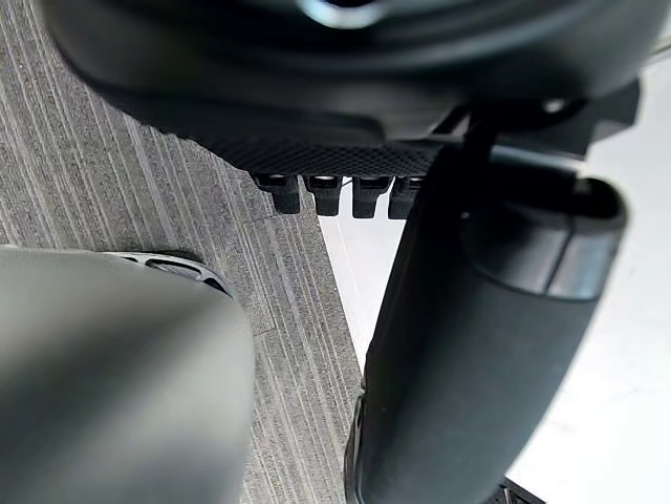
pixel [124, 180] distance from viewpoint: 49.9 centimetres.
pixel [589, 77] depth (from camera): 4.5 centimetres.
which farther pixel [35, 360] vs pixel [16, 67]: Pixel [16, 67].
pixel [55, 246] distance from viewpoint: 46.4 centimetres.
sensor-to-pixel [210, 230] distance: 55.4 centimetres.
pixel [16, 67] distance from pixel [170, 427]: 63.2 centimetres.
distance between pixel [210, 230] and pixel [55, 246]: 21.7 centimetres.
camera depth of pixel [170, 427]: 11.8 centimetres.
